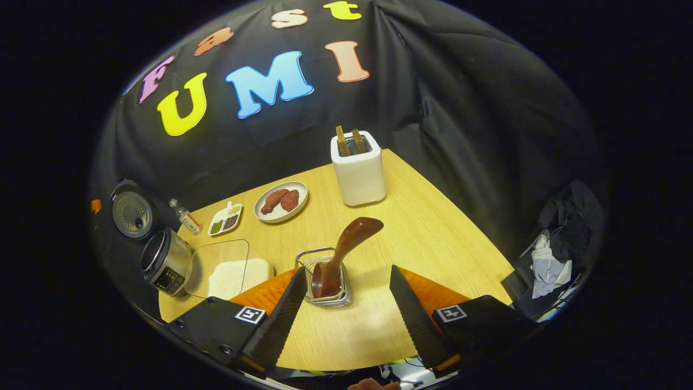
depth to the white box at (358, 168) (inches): 15.9
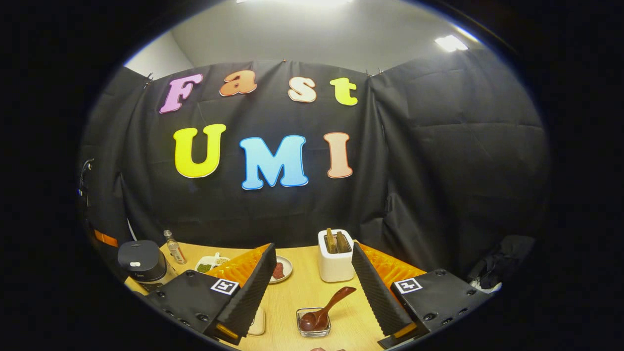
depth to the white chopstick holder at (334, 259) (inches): 17.5
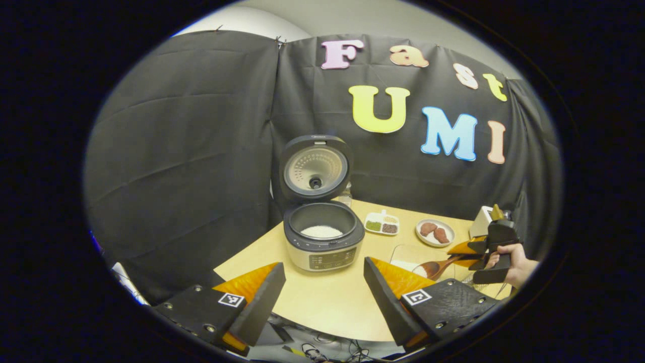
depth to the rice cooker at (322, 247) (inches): 15.4
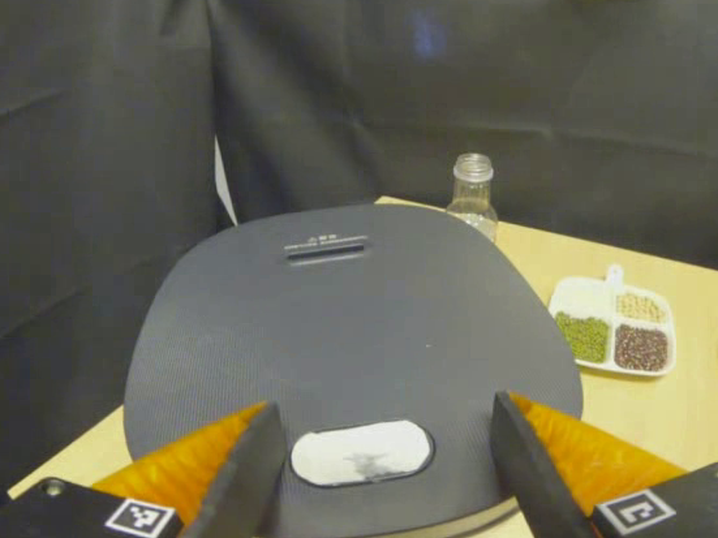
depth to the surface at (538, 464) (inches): 4.1
